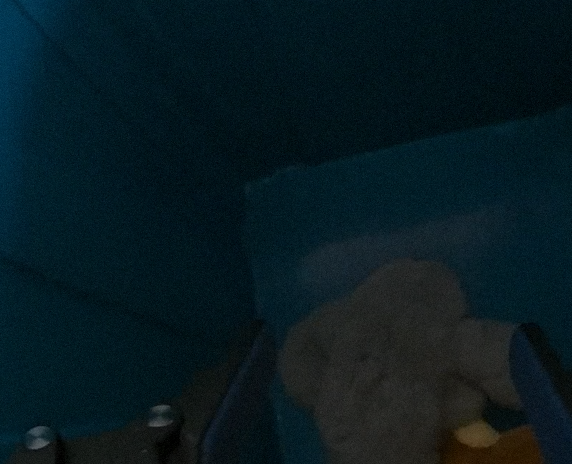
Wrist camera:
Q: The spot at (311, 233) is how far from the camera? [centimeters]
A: 29.2 cm
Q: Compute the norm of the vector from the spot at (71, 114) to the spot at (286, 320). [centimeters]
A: 18.0 cm
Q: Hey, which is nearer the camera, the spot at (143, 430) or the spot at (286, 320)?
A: the spot at (143, 430)
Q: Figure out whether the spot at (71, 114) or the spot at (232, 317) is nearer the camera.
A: the spot at (71, 114)
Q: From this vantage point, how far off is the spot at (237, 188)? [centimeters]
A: 30.8 cm
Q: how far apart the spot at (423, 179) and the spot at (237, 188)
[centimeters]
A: 12.8 cm
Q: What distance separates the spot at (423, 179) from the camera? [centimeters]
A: 28.2 cm
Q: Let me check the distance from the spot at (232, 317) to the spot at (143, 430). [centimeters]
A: 18.4 cm
